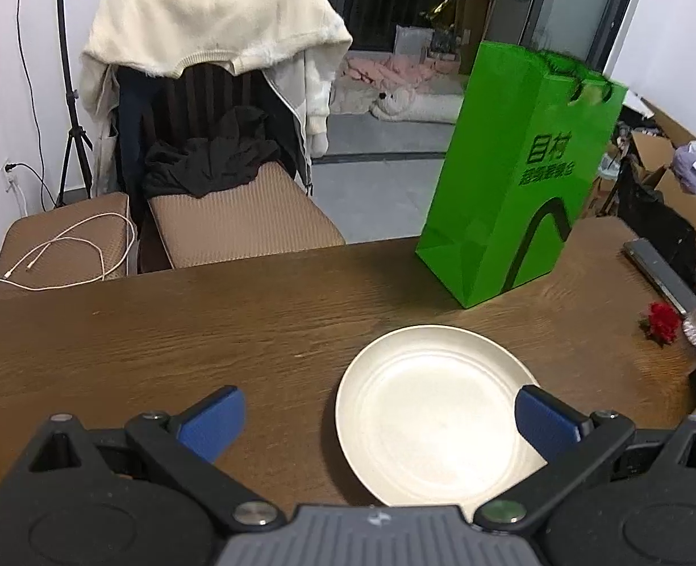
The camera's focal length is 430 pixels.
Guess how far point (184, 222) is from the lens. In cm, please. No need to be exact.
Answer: Roughly 90 cm from the viewpoint.
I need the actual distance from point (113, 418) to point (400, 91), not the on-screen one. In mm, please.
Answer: They're about 2588 mm apart.
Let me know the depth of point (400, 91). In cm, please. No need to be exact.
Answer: About 248 cm.
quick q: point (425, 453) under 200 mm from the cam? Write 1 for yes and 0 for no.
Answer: 0
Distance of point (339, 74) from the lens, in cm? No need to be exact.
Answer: Close to 284 cm.
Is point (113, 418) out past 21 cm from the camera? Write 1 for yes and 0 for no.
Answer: 1
